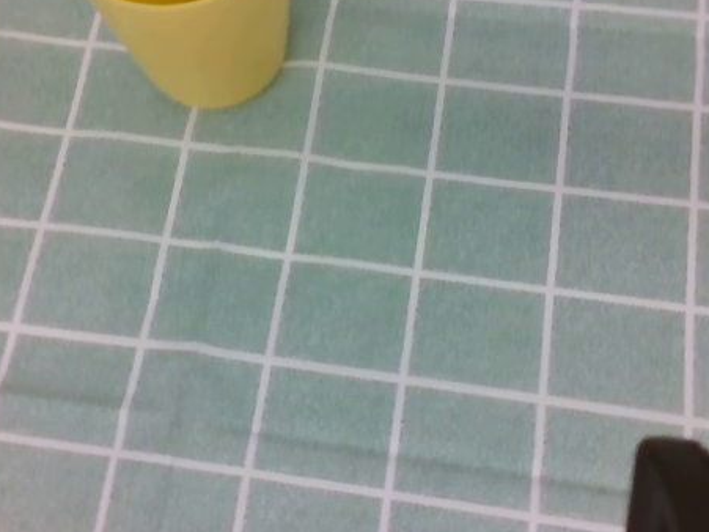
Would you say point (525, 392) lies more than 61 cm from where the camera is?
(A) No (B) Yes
A
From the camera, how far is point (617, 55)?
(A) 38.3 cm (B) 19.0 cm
A
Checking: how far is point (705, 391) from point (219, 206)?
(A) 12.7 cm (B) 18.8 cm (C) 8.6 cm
B
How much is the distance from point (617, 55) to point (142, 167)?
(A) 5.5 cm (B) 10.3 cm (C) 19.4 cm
C
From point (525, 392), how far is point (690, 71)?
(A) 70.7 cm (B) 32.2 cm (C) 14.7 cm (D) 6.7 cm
C
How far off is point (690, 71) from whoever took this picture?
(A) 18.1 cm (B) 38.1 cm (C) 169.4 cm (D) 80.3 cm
B
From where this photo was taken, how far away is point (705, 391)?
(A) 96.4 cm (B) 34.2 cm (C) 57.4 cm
B
